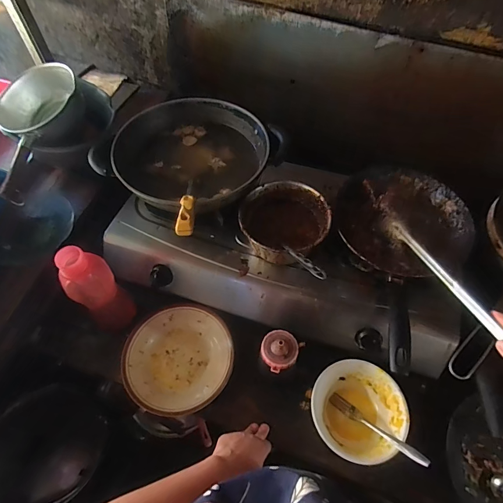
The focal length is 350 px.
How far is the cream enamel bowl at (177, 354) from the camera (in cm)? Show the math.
Edges: (120, 359), (234, 359)
Real size ~ 22.4 cm
Apparent size = 234 - 120 = 114 px
Distance = focal length * real size / apparent size = 350 * 22.4 / 114 = 68.8 cm
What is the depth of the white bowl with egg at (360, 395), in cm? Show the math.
Edges: (358, 359), (358, 464)
Real size ~ 18.6 cm
Apparent size = 464 - 359 = 105 px
Distance = focal length * real size / apparent size = 350 * 18.6 / 105 = 62.0 cm
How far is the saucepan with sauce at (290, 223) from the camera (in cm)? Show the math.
Edges: (238, 222), (331, 222)
Real size ~ 18.1 cm
Apparent size = 331 - 238 = 93 px
Distance = focal length * real size / apparent size = 350 * 18.1 / 93 = 68.1 cm
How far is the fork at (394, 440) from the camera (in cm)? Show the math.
Edges: (330, 396), (428, 467)
Real size ~ 20.5 cm
Apparent size = sqrt((428 - 330)**2 + (467 - 396)**2) = 121 px
Distance = focal length * real size / apparent size = 350 * 20.5 / 121 = 59.3 cm
